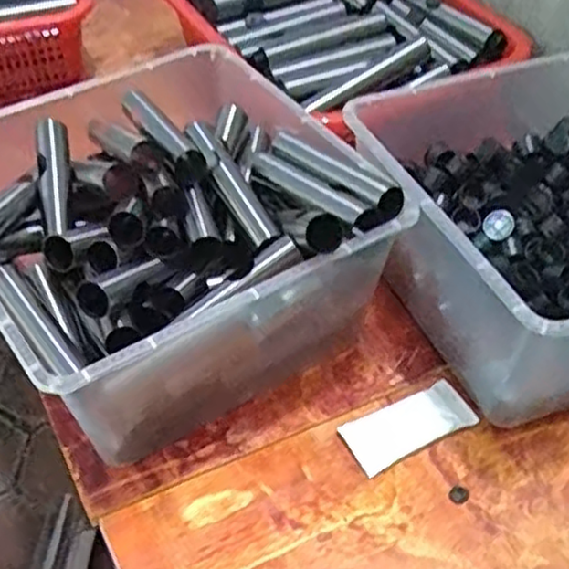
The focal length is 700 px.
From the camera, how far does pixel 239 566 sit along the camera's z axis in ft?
1.552

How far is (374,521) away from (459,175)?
32.8 cm

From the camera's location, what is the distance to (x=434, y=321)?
1.984 ft

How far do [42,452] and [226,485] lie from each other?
2.947 feet

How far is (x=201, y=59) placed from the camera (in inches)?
27.45

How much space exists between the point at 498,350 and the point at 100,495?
12.57 inches

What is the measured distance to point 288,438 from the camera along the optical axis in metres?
0.554

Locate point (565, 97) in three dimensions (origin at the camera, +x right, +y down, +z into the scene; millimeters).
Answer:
(266, -168, 710)

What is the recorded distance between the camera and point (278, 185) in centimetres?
60.6

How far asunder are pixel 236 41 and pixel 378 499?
0.522 m

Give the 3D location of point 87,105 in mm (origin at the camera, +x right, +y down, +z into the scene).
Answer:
(-173, -149, 664)

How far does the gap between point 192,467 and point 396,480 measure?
0.161m

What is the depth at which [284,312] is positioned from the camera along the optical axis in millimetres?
533

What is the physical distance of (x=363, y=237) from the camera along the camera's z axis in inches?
20.00

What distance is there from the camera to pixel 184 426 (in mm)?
553

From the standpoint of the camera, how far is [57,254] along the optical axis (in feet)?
1.787

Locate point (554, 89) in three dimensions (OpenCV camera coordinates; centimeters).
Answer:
(25.5, -17.4, 70.9)

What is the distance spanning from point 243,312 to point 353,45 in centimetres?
40.6
